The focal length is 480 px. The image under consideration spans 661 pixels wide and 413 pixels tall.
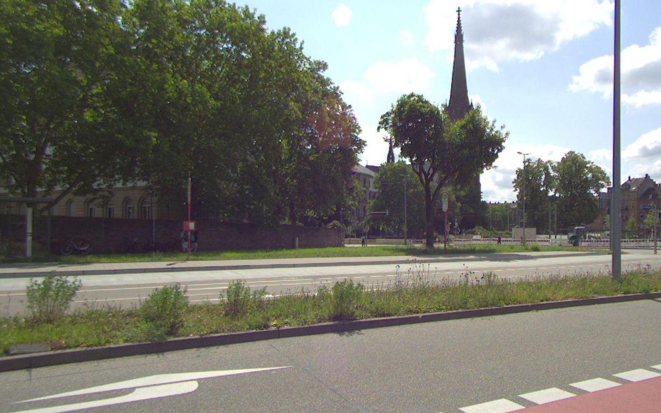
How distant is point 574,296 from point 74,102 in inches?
1188

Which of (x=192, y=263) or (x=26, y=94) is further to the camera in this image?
(x=26, y=94)

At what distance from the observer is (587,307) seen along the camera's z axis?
8557 millimetres

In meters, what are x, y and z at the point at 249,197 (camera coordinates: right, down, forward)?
(-6.74, -0.71, 39.98)

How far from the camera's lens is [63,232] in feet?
96.7

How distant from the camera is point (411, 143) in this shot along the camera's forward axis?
33.8 metres

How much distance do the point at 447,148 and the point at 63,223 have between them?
961 inches

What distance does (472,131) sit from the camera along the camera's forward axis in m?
32.9

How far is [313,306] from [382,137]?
95.3 ft

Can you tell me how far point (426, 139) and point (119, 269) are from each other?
22.5 metres

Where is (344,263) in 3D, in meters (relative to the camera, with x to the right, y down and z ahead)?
(0.61, 2.43, 20.98)

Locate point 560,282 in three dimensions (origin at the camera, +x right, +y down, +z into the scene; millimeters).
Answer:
(4993, 1592, 10103)

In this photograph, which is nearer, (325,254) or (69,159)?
(325,254)

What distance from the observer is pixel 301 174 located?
4169 cm

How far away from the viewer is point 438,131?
1351 inches

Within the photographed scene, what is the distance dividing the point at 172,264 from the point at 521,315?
14.3m

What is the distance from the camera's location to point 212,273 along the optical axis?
16.9 metres

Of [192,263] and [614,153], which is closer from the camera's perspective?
[614,153]

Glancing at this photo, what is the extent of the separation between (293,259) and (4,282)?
1043 centimetres

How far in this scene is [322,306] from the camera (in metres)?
7.47

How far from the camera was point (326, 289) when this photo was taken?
719 cm

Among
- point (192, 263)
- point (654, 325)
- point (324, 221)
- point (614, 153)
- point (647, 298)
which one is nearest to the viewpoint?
point (654, 325)

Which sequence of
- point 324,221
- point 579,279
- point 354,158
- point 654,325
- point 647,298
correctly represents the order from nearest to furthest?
point 654,325 → point 647,298 → point 579,279 → point 354,158 → point 324,221
